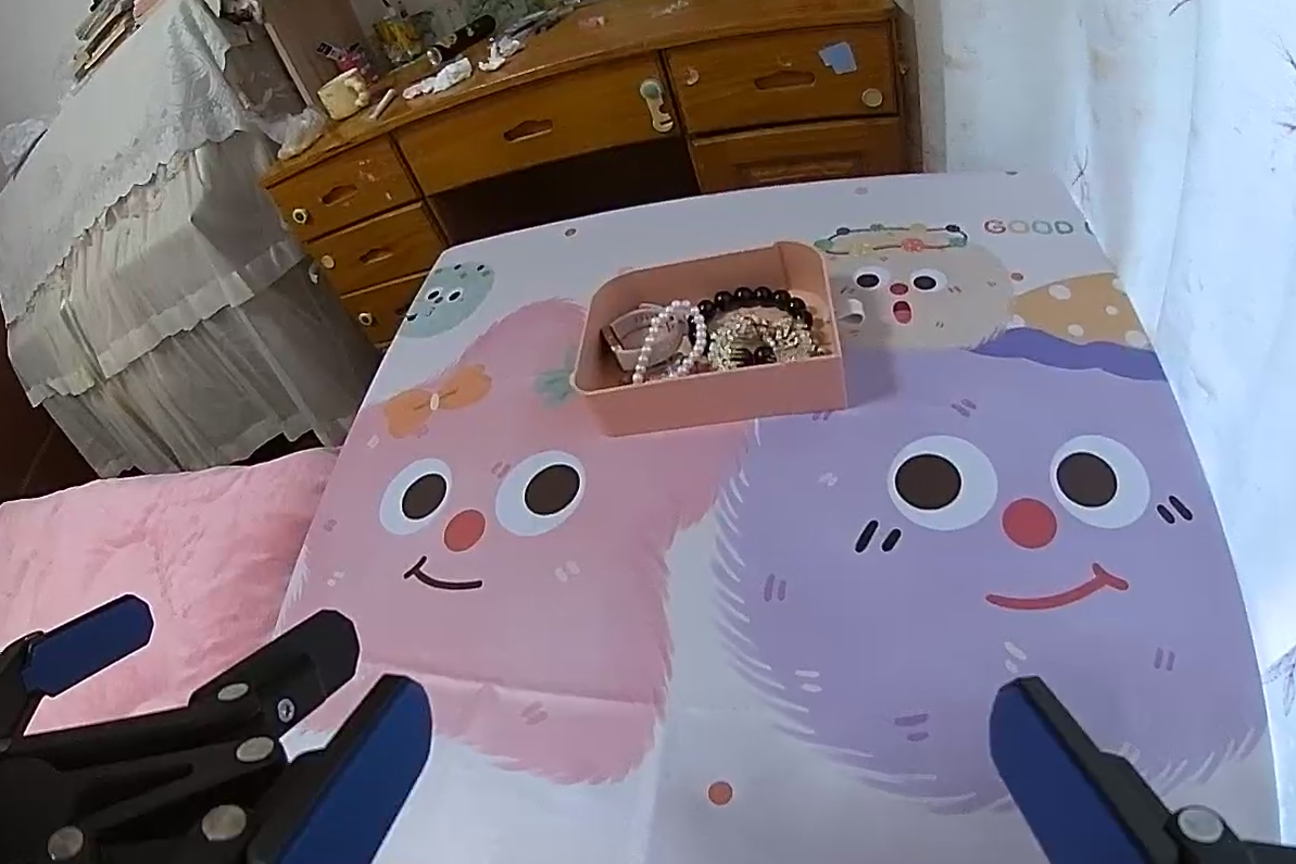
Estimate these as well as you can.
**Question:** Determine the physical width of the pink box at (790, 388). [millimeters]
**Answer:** 188

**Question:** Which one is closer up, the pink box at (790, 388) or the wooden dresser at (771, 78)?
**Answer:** pink box

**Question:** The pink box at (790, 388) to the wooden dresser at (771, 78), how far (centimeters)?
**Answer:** 69.4

